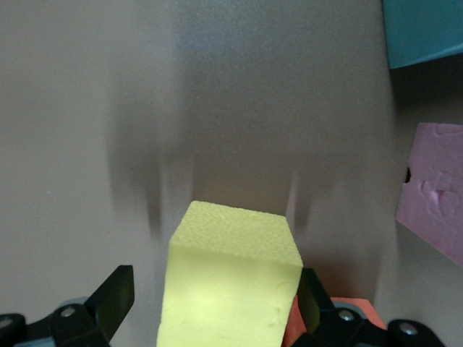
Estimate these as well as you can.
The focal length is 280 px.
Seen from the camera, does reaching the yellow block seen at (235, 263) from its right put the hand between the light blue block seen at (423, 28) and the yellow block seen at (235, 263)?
yes
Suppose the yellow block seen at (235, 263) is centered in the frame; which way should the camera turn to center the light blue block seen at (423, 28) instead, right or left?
right
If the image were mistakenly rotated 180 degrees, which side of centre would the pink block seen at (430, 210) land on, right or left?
left
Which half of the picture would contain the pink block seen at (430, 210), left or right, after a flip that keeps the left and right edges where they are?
right
